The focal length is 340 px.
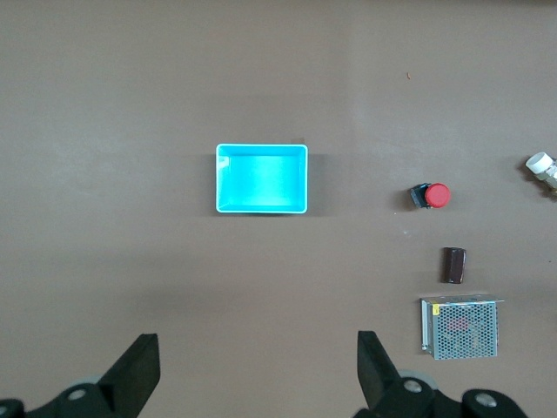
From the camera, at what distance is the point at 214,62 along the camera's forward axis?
0.591 metres

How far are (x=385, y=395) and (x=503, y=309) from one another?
63.5cm

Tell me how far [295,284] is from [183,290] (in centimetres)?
20.4

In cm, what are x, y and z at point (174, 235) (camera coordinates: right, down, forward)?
(-19.2, 4.1, 60.7)

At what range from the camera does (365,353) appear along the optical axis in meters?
0.133

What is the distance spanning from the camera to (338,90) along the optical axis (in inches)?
23.27

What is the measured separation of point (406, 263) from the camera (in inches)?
23.81

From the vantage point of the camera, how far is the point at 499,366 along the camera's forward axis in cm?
61.2

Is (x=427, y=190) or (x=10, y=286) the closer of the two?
(x=427, y=190)

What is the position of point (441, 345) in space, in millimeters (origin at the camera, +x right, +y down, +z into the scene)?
(278, 229, 579)

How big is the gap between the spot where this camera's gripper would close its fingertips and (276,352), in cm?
49.0

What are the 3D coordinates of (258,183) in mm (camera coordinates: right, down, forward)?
(-40, -52, 600)

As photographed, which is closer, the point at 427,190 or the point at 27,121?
the point at 427,190

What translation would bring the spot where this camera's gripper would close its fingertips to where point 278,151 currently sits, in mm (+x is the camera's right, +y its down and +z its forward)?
(5, -165, 399)

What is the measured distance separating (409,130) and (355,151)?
10.3cm

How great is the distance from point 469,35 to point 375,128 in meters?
0.229

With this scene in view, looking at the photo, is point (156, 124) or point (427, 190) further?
point (156, 124)

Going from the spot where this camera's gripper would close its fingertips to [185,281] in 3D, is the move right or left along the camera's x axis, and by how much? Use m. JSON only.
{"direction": "left", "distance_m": 0.162}

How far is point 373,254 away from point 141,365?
52.3 centimetres

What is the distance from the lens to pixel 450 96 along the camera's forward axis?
58.9 cm

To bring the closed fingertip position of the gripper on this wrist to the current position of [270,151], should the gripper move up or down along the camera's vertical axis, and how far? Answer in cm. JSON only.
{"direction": "up", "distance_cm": 16.5}

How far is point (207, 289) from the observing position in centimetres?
61.0

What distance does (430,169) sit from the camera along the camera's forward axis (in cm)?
59.6

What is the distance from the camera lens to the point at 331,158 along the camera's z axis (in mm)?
597

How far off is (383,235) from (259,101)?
1.061 ft
